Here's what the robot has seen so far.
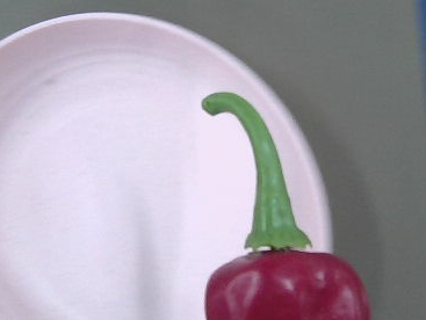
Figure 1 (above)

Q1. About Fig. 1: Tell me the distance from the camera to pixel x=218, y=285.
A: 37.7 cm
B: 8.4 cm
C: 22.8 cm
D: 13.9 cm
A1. D

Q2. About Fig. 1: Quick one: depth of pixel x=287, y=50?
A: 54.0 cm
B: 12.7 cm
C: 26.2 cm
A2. C

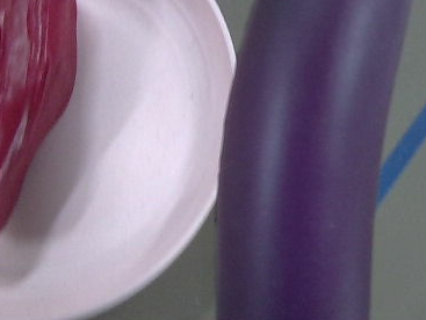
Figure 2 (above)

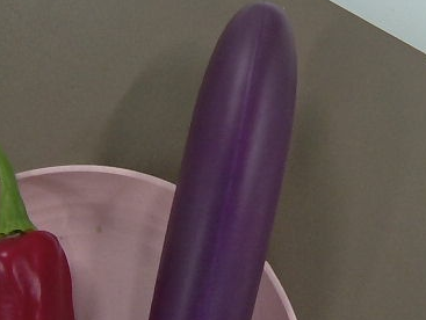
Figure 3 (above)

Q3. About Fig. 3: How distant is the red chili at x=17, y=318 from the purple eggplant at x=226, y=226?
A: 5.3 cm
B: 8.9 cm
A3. B

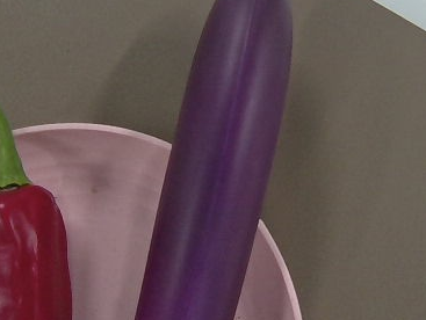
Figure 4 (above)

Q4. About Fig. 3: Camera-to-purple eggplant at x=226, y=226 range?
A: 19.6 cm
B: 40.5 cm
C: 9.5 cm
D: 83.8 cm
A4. A

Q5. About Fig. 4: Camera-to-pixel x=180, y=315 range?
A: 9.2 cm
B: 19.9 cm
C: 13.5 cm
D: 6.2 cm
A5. B

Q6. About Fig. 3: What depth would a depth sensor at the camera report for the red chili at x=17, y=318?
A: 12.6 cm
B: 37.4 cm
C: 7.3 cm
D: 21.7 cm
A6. D

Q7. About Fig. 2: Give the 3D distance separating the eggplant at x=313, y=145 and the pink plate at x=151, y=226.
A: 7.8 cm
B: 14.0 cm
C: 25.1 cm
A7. B

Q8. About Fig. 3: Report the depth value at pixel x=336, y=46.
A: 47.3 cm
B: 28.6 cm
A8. B

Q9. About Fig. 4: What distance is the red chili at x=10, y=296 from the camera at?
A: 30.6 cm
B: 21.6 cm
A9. B

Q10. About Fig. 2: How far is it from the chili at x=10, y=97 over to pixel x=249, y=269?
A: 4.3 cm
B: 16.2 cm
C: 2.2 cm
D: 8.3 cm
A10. B

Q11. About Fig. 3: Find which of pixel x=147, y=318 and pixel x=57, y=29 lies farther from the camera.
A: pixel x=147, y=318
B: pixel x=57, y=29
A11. B

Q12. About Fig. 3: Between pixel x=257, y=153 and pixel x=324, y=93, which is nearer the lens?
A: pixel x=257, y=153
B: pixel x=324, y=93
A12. A

